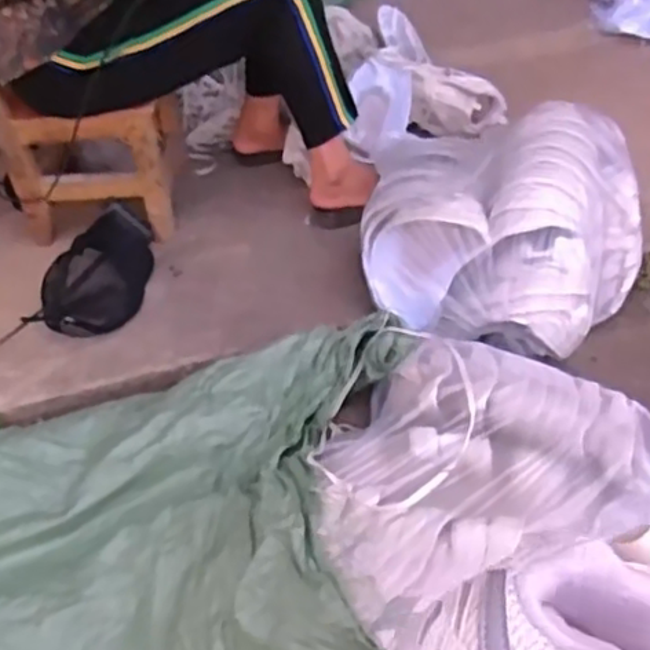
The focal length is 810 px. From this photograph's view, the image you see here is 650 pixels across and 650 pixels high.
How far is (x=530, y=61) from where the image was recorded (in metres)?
2.043

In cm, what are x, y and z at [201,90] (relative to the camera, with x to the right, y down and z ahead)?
(-24.6, -46.8, 162.0)

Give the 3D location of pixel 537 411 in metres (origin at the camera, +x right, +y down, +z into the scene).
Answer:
(0.254, 0.103, 0.976)

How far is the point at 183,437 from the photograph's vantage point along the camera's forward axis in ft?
3.567

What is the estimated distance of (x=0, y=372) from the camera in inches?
49.11

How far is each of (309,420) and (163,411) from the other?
204 mm

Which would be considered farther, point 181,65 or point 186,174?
point 186,174

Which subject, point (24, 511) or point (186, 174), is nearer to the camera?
point (24, 511)

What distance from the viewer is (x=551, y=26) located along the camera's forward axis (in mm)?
2006

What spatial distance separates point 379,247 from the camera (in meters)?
1.262

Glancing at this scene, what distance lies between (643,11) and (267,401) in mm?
1399

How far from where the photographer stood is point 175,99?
1.579 metres

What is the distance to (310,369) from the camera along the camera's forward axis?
3.890 ft

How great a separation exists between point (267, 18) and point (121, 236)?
17.35 inches

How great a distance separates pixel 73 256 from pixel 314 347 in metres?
0.438

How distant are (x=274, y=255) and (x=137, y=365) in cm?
33.0

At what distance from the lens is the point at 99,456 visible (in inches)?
43.76

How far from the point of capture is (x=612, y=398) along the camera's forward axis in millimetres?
1022

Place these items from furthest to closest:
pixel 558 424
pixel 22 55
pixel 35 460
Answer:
pixel 22 55, pixel 35 460, pixel 558 424

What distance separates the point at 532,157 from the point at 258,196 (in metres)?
0.555

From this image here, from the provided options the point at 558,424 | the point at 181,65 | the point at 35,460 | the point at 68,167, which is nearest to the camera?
the point at 558,424

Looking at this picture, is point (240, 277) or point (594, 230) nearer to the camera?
point (594, 230)

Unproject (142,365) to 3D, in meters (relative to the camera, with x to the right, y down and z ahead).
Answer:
(-0.287, 0.064, 1.272)
